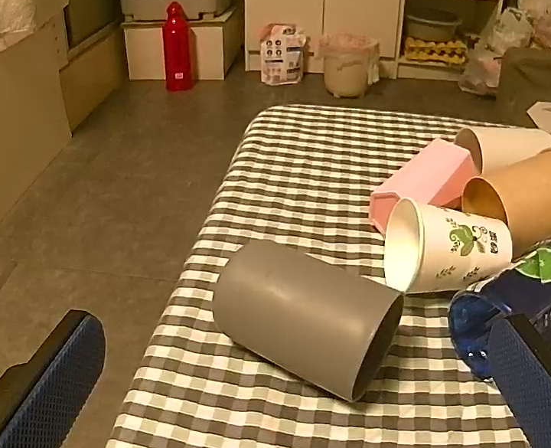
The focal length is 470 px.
Input: Taking 5.4 inches as the threshold, is the spot at (520, 321) beyond it from the camera? Answer yes or no.
Output: no
Input: Along the viewing direction, how far away is the spot at (246, 232)?
Output: 15.8 inches
Input: Depth to the spot at (405, 78), please.
Output: 80.9 inches
Input: Is the spot at (55, 387) or is the spot at (385, 77) the farther one from the camera?
Output: the spot at (385, 77)
